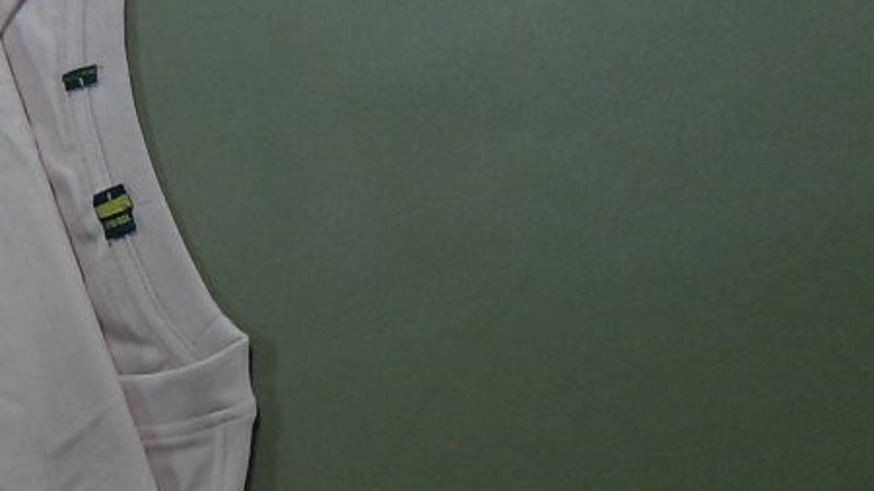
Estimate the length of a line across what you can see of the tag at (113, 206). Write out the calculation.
Physical size ≈ 1.6 cm
Edges: (107, 191), (124, 234)
Apparent size = sqrt((124 - 107)^2 + (234 - 191)^2) = 46 px
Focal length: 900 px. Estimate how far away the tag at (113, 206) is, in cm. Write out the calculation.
Depth = focal length * physical size / apparent size = 900 * 1.6 / 46 = 31.3 cm
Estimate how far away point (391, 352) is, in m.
0.268
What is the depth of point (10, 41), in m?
0.322
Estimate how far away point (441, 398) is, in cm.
26.2
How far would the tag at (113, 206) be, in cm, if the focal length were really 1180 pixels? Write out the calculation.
Depth = focal length * physical size / apparent size = 1180 * 1.6 / 46 = 41.0 cm
